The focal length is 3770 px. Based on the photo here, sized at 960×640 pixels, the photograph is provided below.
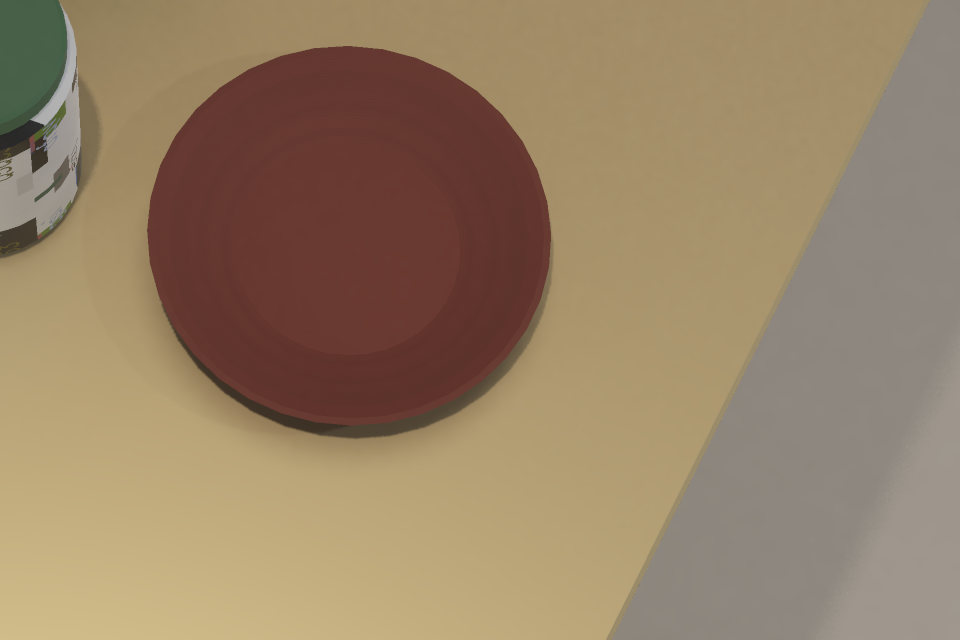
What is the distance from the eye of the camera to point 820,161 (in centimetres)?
159.1

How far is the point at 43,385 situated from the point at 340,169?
6.04 inches

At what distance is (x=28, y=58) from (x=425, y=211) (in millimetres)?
209

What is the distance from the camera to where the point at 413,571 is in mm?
1518

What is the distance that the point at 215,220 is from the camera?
5.089 feet

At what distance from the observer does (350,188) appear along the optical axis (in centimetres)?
156.5

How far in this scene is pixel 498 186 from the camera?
1.56 meters

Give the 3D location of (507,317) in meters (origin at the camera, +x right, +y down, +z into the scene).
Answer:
(0.011, -0.001, 1.537)

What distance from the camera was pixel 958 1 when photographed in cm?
264.1

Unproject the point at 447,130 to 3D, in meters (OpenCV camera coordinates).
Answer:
(-0.014, -0.079, 1.567)

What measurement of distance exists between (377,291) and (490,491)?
0.314ft

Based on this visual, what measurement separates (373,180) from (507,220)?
0.195ft

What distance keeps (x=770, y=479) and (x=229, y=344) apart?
3.399 feet

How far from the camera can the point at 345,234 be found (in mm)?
1558

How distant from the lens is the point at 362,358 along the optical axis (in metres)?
1.54

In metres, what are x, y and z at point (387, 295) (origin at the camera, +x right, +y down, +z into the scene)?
(-0.038, -0.010, 1.551)

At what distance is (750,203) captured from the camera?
1582 mm

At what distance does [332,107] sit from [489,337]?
0.12 meters
